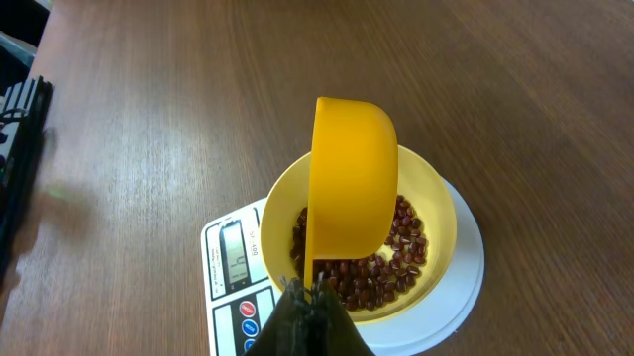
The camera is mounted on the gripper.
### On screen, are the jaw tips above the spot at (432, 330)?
Yes.

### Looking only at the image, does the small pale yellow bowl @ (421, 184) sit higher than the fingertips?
Yes.

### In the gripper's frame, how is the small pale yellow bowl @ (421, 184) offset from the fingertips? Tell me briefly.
Go 7.0 centimeters right, 2.1 centimeters down and 11.9 centimeters forward.

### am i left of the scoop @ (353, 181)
Yes.

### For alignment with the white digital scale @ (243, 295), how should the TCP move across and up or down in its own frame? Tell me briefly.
Go 5.8 centimeters left and 12.1 centimeters down.

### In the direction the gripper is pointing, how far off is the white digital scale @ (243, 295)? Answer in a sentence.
The remaining forward travel before the fingers are even with the white digital scale @ (243, 295) is 12.2 centimeters.

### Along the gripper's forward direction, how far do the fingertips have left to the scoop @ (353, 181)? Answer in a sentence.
The remaining forward travel before the fingers are even with the scoop @ (353, 181) is 2.0 centimeters.

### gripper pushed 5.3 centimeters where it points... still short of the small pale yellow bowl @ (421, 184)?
Yes.

